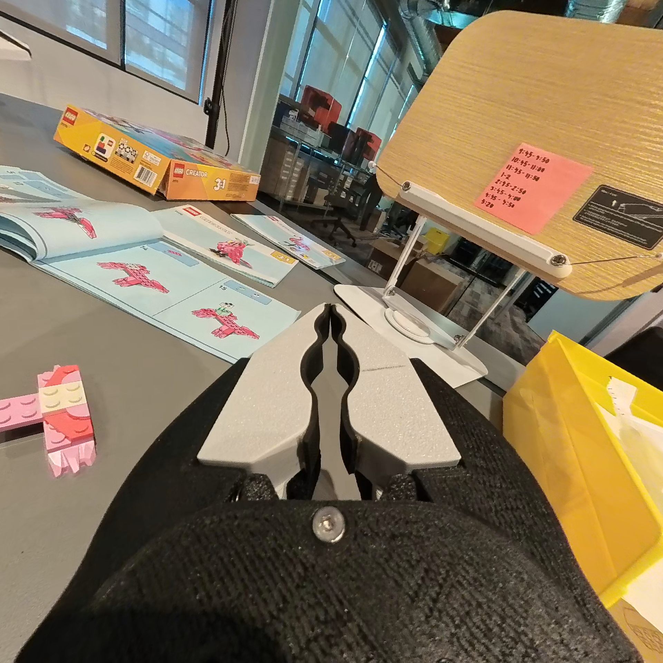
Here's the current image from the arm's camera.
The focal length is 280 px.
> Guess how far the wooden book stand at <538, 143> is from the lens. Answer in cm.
30.6
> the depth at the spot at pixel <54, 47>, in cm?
193.9
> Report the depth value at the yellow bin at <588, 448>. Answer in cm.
16.0
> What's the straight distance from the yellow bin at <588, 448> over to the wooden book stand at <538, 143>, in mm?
320
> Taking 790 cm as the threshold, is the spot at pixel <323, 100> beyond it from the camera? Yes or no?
no
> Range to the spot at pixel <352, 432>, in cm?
7.1
